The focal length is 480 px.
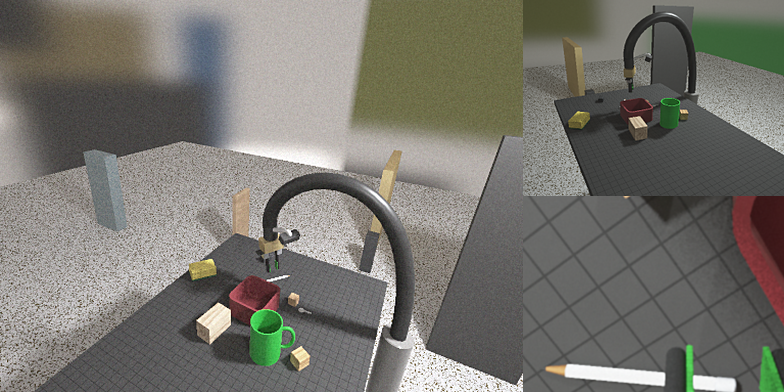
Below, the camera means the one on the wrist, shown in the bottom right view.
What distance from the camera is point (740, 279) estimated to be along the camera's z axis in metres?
0.271

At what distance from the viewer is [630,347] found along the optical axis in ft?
0.965

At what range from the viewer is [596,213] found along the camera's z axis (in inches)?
10.74

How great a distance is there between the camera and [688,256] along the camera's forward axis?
0.272 metres

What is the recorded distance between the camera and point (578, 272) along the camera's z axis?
285 mm

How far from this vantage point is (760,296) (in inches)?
10.71

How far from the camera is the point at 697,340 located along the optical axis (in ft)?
0.938

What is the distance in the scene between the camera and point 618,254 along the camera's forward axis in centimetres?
27.8

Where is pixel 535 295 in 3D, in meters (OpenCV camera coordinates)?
(-0.070, 0.001, 0.294)

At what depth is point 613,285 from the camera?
284 mm
